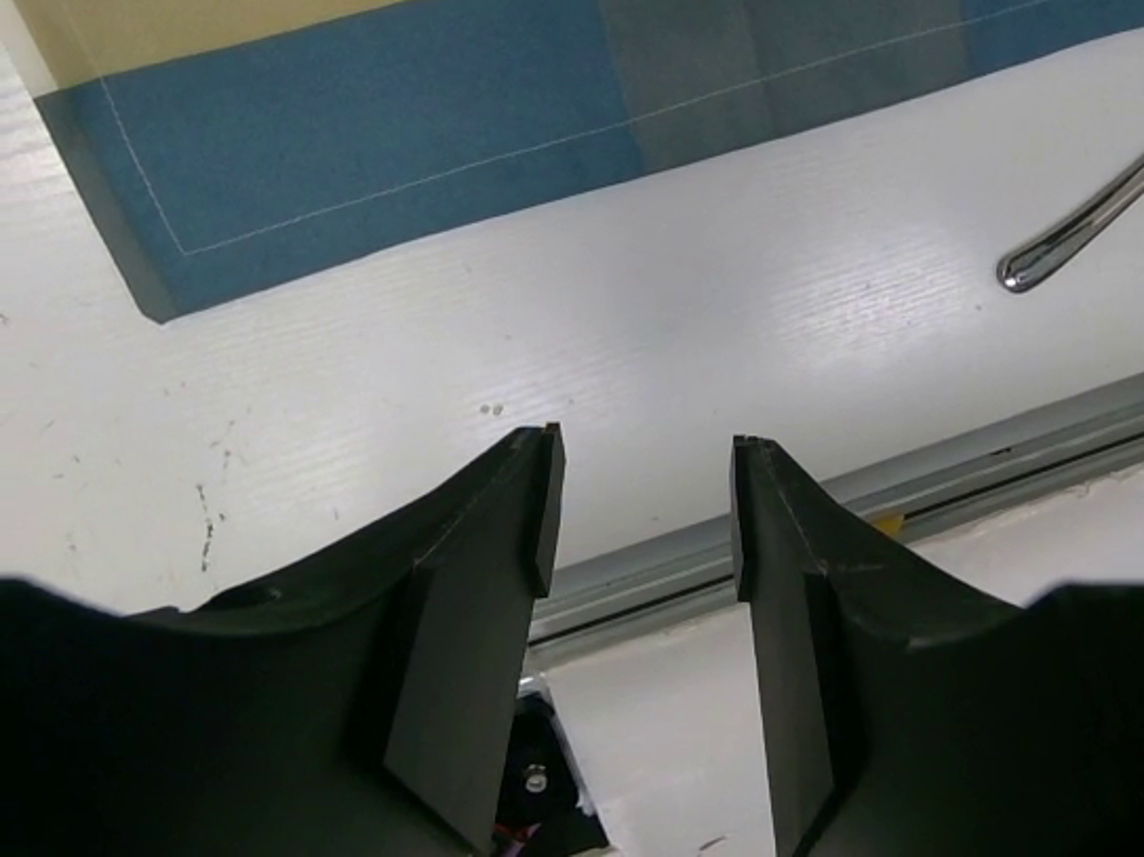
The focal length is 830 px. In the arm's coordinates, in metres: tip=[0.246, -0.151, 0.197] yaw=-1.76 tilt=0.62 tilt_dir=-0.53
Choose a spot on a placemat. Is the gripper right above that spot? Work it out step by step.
Placemat: pixel (302, 57)
Spot straight below the gripper: (551, 262)
Offset right in the image ≈ -0.082 m
Offset up in the image ≈ 0.075 m
Image right, in the arm's axes = (cos(yaw), sin(yaw)) = (cos(-1.76), sin(-1.76)) = (-0.188, -0.982)
Image up, in the arm's axes = (-sin(yaw), cos(yaw)) = (0.982, -0.188)
Move = offset right × image right + offset up × image up = -0.082 × (-0.188, -0.982) + 0.075 × (0.982, -0.188) = (0.089, 0.066) m
Goal = tip + move = (0.246, -0.151) + (0.089, 0.066) = (0.335, -0.085) m
Distance to move = √(0.089² + 0.066²) = 0.111 m
Lined up (within 0.02 m)? 0.111 ≥ 0.02, so no
